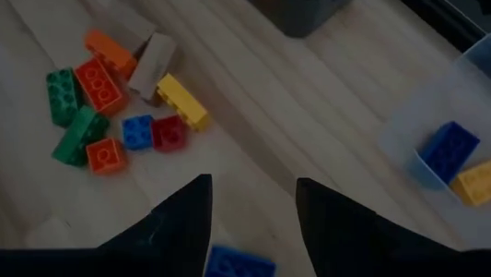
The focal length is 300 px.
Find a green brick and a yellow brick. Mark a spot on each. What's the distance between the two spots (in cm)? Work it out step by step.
Green brick: pixel (86, 131), depth: about 32.1 cm
Yellow brick: pixel (172, 91), depth: about 32.5 cm
Offset in the image plane: about 10.3 cm
Depth offset = 32.5 - 32.1 = 0.4 cm
Total distance = sqrt(offset in the image plane^2 + depth offset^2) = sqrt(10.3^2 + 0.4^2) = 10.3 cm
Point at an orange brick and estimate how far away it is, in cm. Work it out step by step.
Location: (109, 100)
Edge pixels: (82, 66), (118, 111)
Apparent size = sqrt((118 - 82)^2 + (111 - 66)^2) = 58 px
Real size: about 7.0 cm
Distance = focal length * real size / apparent size = 300 * 7.0 / 58 = 36.2 cm
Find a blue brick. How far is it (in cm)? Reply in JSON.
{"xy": [449, 150], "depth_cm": 29.7}
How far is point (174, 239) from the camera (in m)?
0.062
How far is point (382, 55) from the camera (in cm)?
35.5
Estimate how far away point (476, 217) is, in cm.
30.5
